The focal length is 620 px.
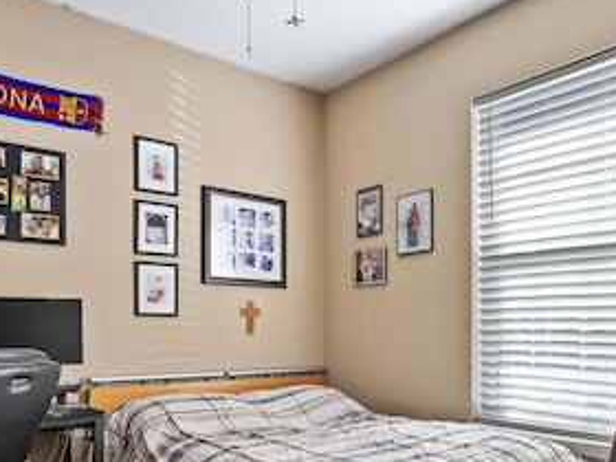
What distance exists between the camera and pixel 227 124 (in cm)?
423

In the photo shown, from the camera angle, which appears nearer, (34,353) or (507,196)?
(34,353)

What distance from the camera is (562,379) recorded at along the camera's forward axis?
112 inches

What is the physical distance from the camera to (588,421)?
8.88ft

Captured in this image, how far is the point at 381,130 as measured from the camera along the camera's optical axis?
418 cm

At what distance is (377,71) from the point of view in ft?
14.1

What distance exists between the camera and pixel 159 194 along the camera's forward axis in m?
3.88

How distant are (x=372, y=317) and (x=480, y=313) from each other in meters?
0.90

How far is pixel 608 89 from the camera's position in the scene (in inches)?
113

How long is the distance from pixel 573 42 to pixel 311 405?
2.43 m

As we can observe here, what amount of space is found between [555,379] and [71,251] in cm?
267

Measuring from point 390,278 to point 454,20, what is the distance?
5.11 feet

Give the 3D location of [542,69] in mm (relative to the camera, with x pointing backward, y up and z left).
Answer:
(-3179, 816, -1212)

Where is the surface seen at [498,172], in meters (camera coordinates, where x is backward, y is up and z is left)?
(-3.37, 0.31, -1.06)

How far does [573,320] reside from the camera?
287cm

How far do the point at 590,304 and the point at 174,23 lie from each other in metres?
2.77

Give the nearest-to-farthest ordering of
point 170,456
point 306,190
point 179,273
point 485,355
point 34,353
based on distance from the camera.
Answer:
point 34,353, point 170,456, point 485,355, point 179,273, point 306,190

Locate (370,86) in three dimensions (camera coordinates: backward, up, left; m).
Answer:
(-4.33, 0.95, -0.45)

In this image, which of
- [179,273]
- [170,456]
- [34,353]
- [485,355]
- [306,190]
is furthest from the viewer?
[306,190]

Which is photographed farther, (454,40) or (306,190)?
(306,190)

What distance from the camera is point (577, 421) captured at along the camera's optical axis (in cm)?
275

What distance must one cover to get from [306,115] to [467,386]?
2.34 metres

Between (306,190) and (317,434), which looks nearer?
(317,434)
